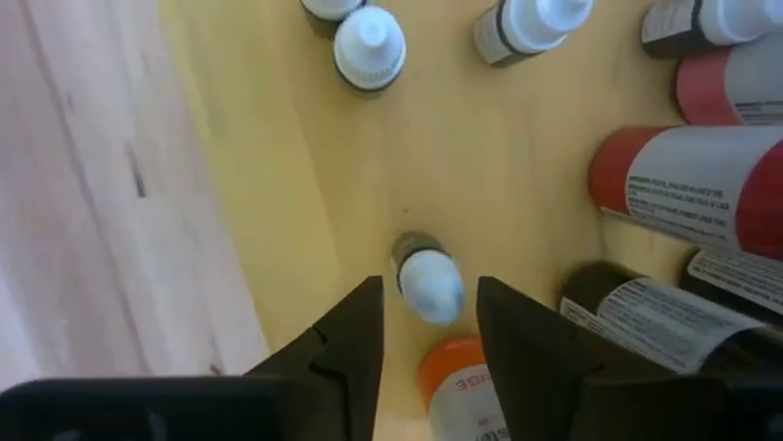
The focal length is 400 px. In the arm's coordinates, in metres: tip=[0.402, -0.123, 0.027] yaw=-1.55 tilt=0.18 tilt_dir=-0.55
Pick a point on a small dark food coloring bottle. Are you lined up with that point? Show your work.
Small dark food coloring bottle: pixel (680, 330)
Where the gripper would land: (431, 290)
Offset right in the picture ≈ 0.067 m
Offset up in the picture ≈ -0.009 m
Picture right, in the arm's axes = (cos(yaw), sin(yaw)) = (cos(-1.55), sin(-1.55)) = (0.021, -1.000)
Picture up, in the arm's axes = (-sin(yaw), cos(yaw)) = (1.000, 0.021)
Move = offset right · picture right + offset up · picture up = 0.067 · (0.021, -1.000) + (-0.009) · (1.000, 0.021) = (-0.008, -0.067) m
Goal = tip + move = (0.402, -0.123) + (-0.008, -0.067) = (0.394, -0.190) m
Distance to move = √((-0.008)² + (-0.067)²) = 0.067 m
Lined up (within 0.02 m)? 0.067 ≥ 0.02, so no
